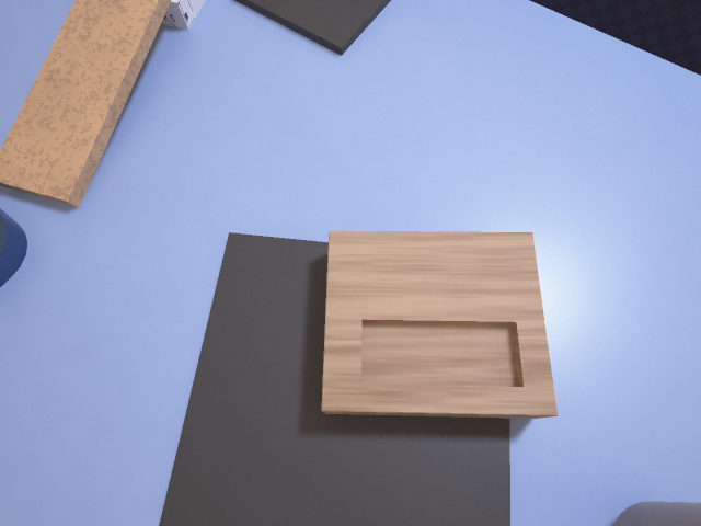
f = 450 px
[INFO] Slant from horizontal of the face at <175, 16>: 90°
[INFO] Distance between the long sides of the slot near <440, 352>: 0.037 metres
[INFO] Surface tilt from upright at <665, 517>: 6°
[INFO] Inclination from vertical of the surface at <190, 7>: 0°
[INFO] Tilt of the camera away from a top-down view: 21°
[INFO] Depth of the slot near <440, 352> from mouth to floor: 0.008 metres
